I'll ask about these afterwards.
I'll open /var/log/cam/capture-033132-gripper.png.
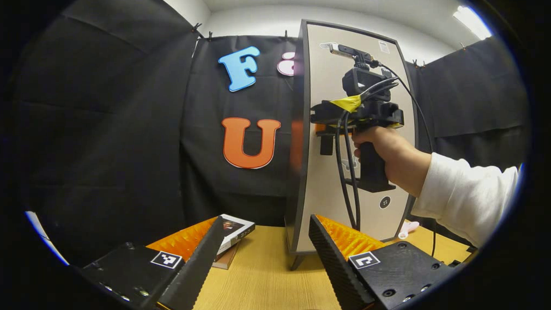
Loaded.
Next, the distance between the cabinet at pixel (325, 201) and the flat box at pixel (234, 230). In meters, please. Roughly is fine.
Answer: 0.35 m
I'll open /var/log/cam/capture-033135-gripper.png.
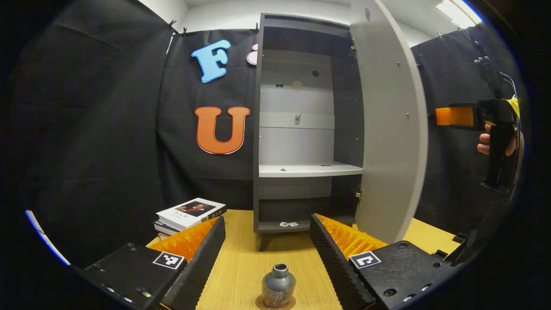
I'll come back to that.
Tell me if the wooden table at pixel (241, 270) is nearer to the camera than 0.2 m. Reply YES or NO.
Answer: NO
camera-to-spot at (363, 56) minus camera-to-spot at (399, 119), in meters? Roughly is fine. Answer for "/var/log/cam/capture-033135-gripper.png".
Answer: 0.09 m
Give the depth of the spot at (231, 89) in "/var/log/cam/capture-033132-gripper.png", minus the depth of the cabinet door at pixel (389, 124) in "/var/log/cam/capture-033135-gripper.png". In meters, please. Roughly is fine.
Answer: 0.50 m
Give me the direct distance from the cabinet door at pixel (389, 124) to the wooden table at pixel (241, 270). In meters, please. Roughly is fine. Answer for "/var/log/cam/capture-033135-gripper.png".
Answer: 0.64 m
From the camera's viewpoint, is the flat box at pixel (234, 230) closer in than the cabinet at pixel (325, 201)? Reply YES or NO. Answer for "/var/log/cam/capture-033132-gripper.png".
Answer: NO
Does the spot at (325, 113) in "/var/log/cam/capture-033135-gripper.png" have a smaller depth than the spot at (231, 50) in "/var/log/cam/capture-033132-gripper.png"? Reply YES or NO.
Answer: YES
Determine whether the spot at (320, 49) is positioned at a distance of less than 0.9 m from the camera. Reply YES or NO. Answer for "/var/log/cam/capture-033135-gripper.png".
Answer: YES
